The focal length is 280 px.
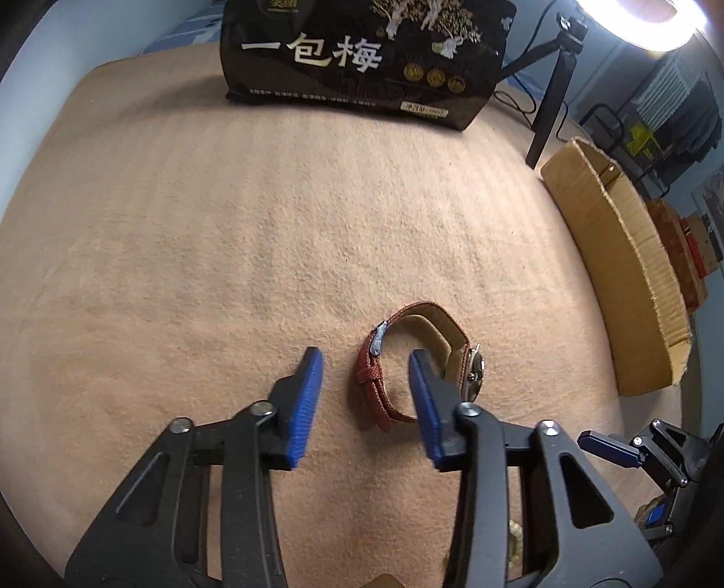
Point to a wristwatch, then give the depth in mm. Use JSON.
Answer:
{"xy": [369, 375], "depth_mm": 112}

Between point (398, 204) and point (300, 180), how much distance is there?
6.5cm

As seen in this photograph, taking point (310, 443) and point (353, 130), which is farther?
point (353, 130)

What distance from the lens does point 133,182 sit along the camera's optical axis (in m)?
0.134

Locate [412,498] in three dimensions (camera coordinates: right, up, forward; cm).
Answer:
(2.4, -10.7, 10.8)

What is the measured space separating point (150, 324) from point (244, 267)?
0.195ft

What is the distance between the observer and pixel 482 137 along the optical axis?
9.64 inches

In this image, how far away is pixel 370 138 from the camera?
196mm

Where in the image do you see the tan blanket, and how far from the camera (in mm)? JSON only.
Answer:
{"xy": [226, 249], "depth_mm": 135}

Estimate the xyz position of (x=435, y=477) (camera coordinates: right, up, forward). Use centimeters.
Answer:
(3.7, -9.8, 11.5)

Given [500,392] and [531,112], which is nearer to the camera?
[500,392]

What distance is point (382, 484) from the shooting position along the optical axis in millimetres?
109

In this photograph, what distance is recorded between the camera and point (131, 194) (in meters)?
0.131

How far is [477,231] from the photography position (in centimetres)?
18.2

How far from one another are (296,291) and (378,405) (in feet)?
0.220

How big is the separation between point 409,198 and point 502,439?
0.507 ft

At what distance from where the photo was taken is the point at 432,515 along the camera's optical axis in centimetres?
10.6

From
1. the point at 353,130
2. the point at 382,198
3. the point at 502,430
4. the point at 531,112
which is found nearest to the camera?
the point at 502,430

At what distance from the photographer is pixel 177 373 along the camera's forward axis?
0.106 meters
